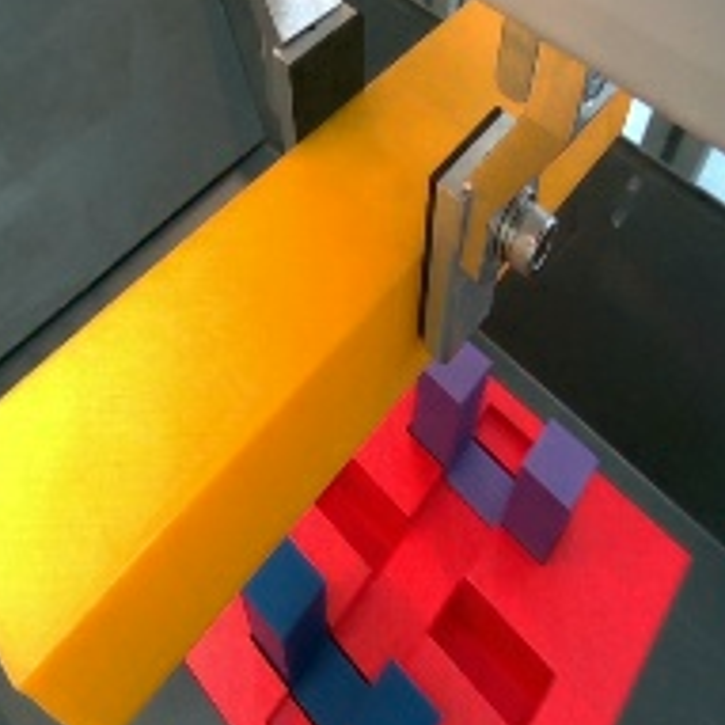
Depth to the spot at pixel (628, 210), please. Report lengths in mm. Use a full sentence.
The range from the camera to the spot at pixel (628, 210) is 366 millimetres.
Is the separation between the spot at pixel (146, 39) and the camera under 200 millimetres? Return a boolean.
false
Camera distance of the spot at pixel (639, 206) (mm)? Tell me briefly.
The spot at pixel (639, 206) sits 361 millimetres from the camera.
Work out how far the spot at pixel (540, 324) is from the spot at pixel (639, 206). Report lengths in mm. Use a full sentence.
The spot at pixel (540, 324) and the spot at pixel (639, 206) sit about 101 millimetres from each other.
